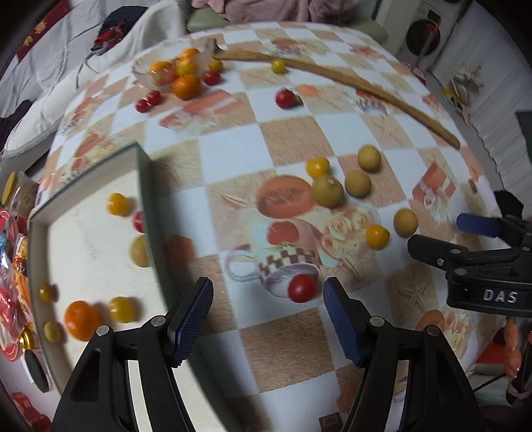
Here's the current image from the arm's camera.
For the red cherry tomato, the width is 0.022 meters.
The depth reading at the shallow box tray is 0.149 meters.
